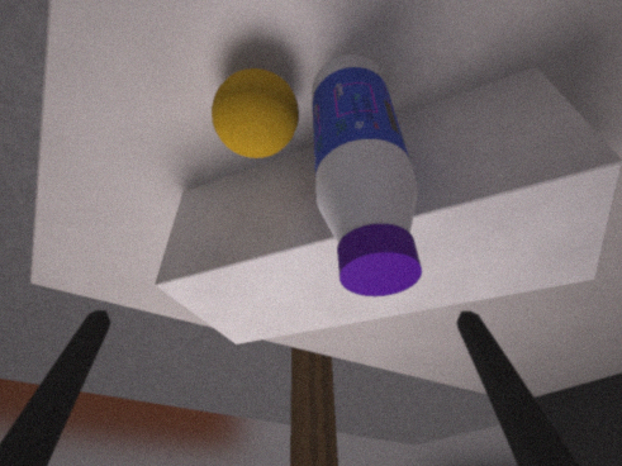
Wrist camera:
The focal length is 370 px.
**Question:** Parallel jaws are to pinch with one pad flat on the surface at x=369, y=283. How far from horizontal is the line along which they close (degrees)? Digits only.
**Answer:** 90

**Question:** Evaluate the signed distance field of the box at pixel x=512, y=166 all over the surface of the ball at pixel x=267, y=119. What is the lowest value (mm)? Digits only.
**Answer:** 27

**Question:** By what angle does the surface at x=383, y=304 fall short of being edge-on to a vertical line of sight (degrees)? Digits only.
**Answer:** 90

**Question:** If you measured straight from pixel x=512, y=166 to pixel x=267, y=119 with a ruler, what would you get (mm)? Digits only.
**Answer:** 122

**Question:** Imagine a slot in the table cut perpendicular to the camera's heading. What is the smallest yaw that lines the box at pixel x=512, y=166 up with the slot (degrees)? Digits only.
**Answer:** 23

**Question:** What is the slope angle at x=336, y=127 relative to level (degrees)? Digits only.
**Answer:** 90

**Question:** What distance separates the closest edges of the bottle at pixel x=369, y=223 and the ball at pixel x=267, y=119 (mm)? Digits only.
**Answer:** 8

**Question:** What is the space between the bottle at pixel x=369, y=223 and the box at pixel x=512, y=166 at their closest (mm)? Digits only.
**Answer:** 8

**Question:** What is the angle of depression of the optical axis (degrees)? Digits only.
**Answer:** 39

